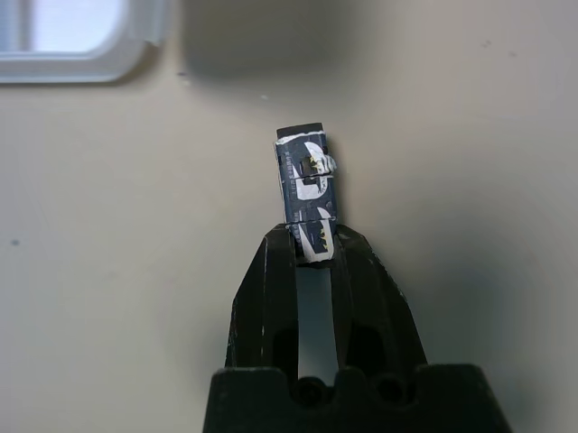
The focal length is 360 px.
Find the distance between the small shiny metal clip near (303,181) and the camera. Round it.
11 centimetres
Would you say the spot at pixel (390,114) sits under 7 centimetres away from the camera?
no
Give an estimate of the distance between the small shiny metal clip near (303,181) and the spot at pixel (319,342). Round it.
6 centimetres
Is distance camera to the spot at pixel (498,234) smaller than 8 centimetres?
no
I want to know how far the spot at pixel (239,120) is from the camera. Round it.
12 centimetres
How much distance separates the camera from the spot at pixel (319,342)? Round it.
13 centimetres
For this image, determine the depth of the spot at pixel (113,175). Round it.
13 centimetres
